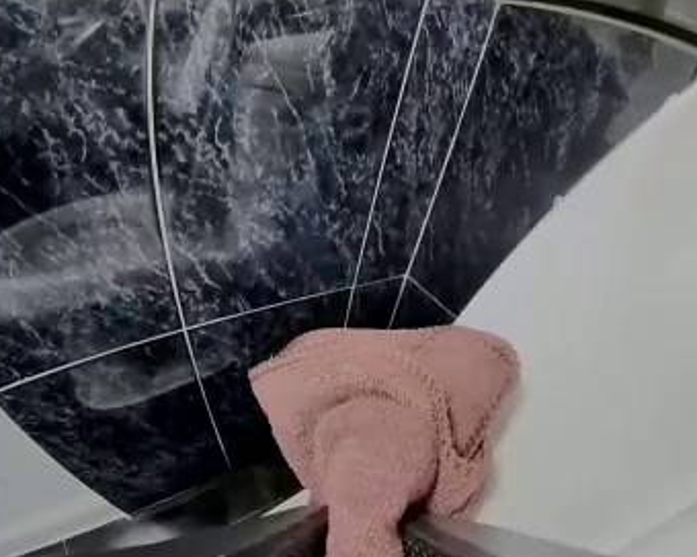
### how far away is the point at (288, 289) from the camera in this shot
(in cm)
Around 38.4 cm.

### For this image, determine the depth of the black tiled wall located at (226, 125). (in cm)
24.5 cm or so.

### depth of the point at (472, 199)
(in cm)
Roughly 38.3 cm.

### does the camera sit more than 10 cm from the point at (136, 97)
Yep

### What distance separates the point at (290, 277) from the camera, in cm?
I'd say 37.6 cm.

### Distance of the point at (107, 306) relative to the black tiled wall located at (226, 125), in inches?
The distance is about 7.6 in.

